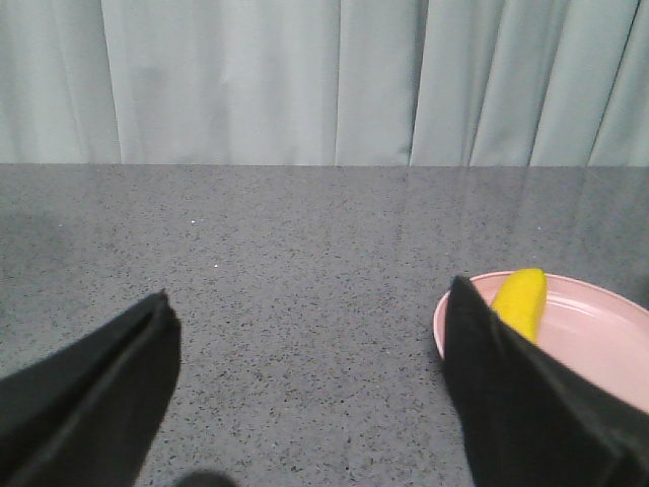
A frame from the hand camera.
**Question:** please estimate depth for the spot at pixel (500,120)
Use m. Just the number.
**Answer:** 0.752

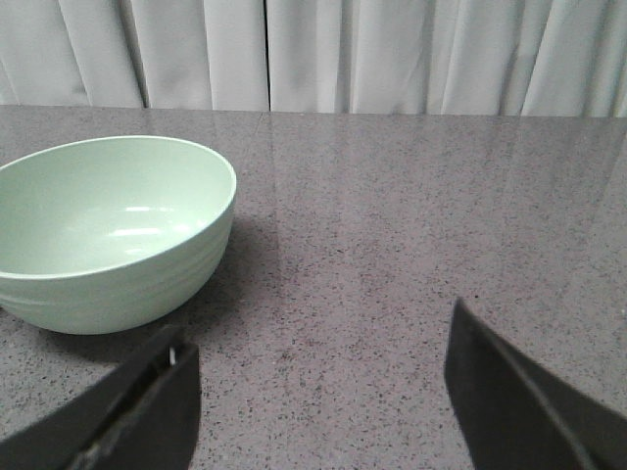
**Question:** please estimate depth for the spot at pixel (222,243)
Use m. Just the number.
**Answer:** 0.359

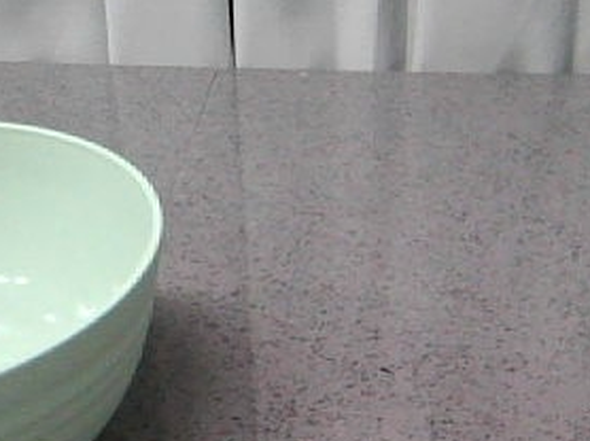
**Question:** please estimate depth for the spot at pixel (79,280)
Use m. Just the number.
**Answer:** 0.436

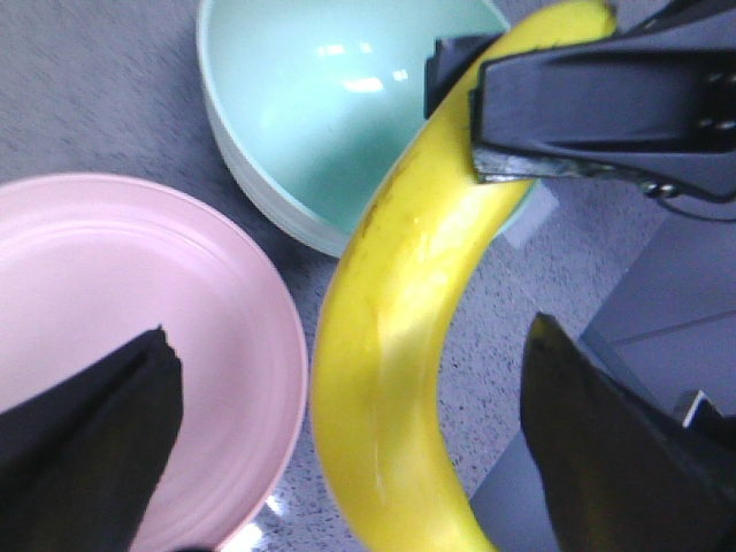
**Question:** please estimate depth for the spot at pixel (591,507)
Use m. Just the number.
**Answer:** 0.086

